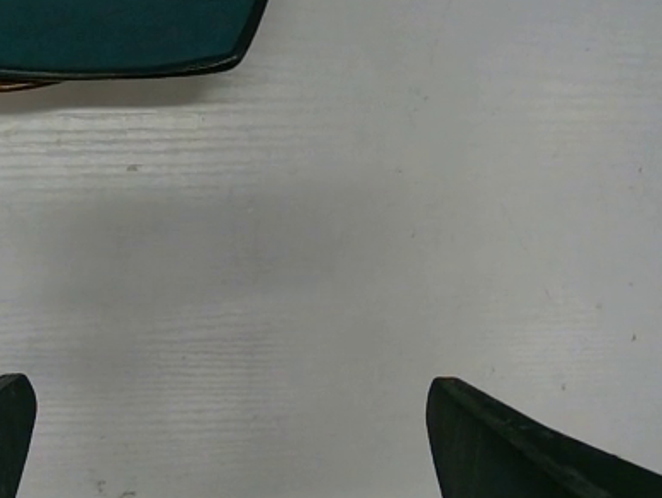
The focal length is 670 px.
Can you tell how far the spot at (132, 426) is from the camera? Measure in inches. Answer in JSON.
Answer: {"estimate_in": 9.8}
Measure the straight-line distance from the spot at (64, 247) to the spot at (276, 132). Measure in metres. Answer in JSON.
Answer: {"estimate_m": 0.089}
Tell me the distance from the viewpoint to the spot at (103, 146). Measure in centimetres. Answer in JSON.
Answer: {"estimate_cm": 23.5}
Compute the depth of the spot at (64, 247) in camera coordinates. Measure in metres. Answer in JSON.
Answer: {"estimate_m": 0.235}
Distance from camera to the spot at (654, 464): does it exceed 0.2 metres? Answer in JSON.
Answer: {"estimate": true}
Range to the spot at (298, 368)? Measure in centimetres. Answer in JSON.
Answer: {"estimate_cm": 26.6}
